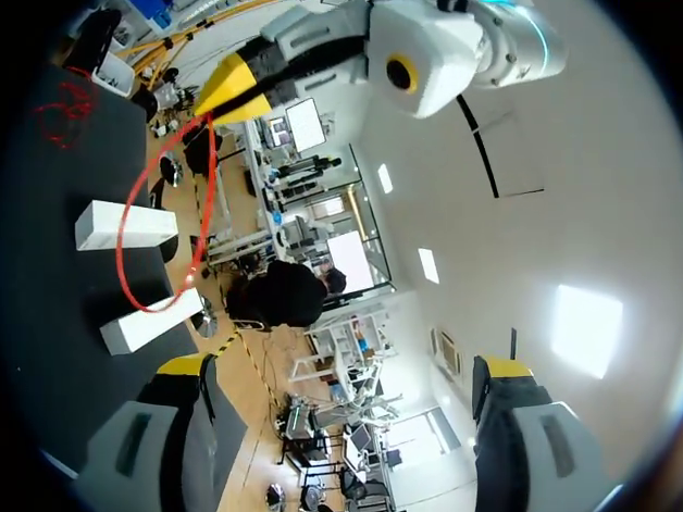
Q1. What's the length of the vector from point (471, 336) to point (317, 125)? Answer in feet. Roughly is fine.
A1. 11

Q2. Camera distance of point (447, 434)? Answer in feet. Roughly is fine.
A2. 13

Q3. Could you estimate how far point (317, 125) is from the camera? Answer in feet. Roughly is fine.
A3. 7

